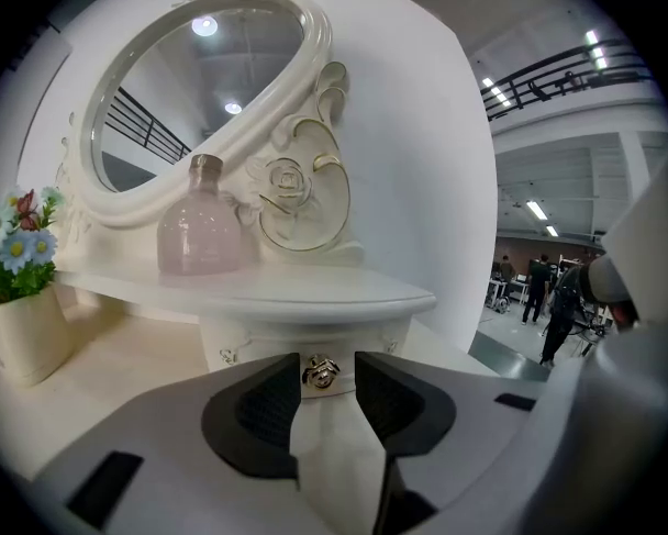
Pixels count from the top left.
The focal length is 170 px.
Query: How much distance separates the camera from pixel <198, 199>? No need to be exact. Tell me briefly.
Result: Maybe 11 cm.
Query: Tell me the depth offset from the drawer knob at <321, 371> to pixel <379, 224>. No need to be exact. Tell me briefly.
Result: Around 17 cm, I think.
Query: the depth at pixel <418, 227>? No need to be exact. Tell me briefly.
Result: Its depth is about 30 cm.
